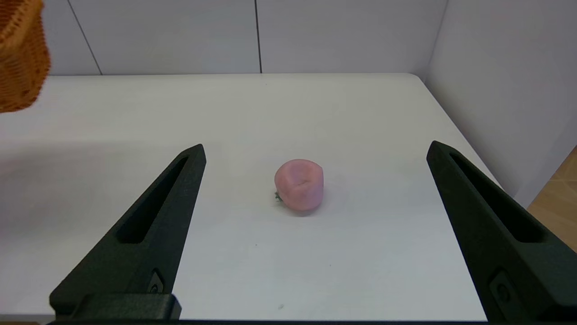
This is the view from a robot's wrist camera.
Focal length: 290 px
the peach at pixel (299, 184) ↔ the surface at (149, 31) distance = 566 millimetres
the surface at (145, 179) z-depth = 427 millimetres
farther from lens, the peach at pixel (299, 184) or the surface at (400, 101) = the surface at (400, 101)
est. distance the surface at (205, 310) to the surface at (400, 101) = 505 millimetres
